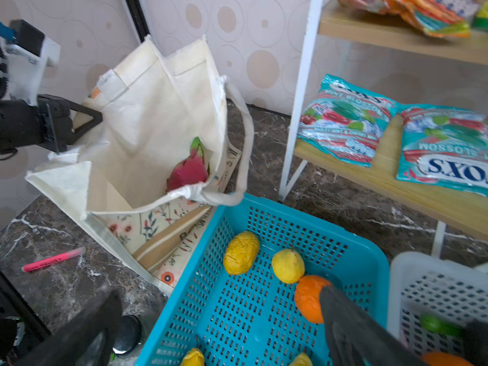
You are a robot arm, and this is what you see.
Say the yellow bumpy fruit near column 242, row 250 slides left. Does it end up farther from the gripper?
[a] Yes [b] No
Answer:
b
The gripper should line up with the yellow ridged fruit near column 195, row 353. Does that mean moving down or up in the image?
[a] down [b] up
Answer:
a
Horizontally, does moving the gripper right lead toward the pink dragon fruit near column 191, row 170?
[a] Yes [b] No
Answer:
b
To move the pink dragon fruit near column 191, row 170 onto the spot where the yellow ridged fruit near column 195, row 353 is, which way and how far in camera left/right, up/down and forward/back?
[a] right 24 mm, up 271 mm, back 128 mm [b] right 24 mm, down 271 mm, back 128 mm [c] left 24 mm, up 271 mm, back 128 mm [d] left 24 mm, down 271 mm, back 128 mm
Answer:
b
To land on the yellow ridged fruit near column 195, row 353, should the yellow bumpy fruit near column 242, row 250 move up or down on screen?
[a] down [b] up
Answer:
a
